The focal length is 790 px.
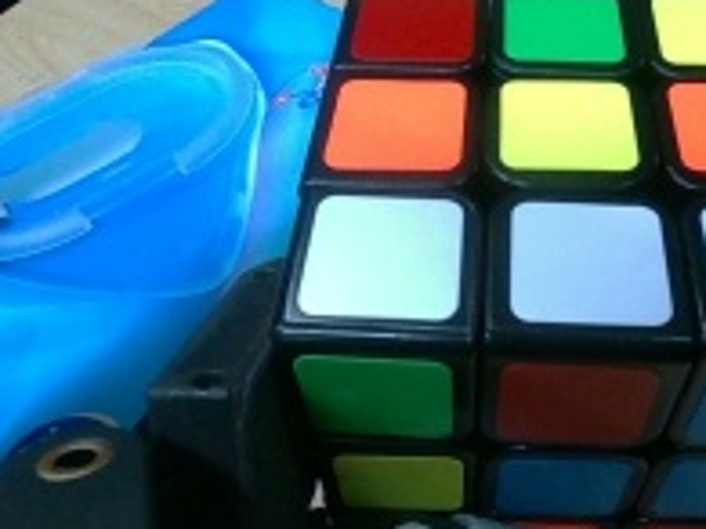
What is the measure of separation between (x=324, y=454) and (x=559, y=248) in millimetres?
34

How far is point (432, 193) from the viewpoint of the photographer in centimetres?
7.8

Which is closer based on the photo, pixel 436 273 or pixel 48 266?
pixel 436 273

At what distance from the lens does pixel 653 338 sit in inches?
2.64

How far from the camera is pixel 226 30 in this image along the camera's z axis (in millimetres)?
293

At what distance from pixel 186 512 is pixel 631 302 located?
0.143 ft

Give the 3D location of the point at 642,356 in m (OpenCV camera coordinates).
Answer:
(0.026, 0.008, 0.068)

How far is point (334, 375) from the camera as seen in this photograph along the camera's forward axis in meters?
0.075

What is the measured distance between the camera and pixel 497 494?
0.088m

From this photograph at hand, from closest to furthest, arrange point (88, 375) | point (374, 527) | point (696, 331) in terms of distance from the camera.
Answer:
point (696, 331)
point (374, 527)
point (88, 375)

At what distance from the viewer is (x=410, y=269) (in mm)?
74

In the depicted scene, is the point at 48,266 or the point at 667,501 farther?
the point at 48,266

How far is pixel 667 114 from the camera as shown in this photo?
81 millimetres

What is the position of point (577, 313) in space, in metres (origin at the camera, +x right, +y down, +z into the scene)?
(0.020, 0.004, 0.069)

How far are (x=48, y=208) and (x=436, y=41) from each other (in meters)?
0.170

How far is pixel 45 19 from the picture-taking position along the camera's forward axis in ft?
1.563

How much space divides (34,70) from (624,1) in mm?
408

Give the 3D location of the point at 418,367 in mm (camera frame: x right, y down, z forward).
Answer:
(6, 10, 72)

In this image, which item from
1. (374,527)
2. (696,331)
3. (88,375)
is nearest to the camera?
(696,331)

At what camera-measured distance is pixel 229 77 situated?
10.17 inches

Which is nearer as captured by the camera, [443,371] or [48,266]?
[443,371]

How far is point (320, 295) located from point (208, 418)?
1.5 cm

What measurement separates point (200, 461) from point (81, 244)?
0.533 ft
